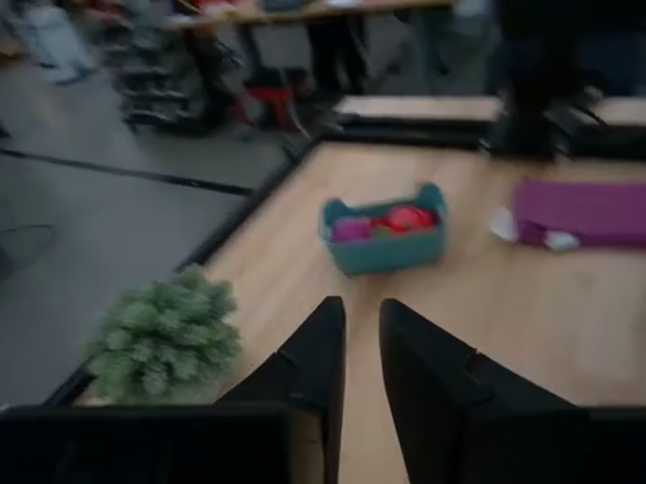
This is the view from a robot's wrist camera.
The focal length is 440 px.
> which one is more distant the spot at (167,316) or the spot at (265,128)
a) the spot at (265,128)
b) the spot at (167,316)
a
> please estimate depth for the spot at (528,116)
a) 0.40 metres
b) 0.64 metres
b
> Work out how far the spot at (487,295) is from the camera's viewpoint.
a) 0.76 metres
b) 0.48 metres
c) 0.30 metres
b
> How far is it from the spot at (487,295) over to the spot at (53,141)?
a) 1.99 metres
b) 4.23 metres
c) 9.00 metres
b
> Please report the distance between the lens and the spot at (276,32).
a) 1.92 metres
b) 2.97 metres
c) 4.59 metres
b
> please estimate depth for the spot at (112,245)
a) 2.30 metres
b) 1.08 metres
a
